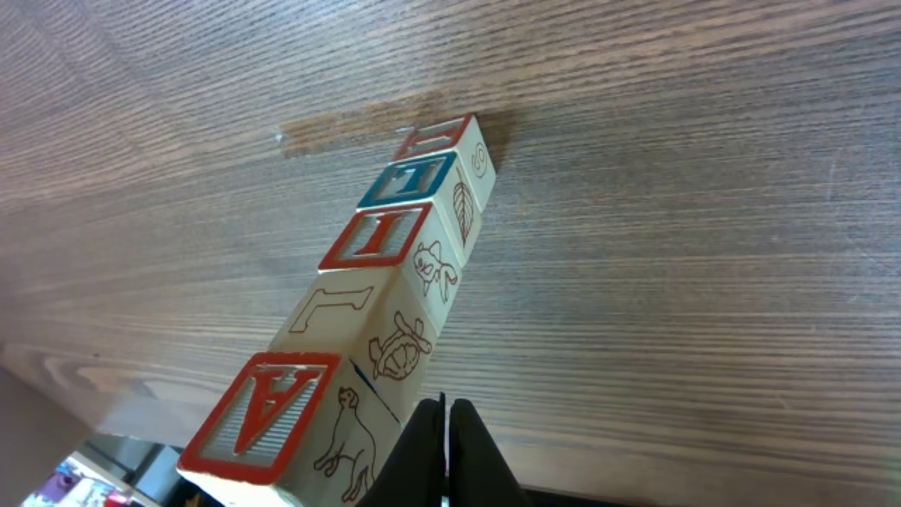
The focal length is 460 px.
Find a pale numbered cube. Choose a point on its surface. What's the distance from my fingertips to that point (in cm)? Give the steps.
Where the fingertips would meet: pixel (445, 420), depth: about 9.5 cm
Pale numbered cube: pixel (358, 317), depth: about 10.8 cm
Ahead = object depth - fingertip depth = 10.8 - 9.5 = 1.3 cm
Right of the fingertips: about -2.1 cm
Down from the fingertips: about -1.9 cm
Distance = sqrt(ahead^2 + right^2 + down^2) = sqrt(1.3^2 + (-2.1)^2 + (-1.9)^2) = 3.1 cm
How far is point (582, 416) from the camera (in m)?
0.30
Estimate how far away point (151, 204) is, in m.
0.29
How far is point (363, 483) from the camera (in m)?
0.10
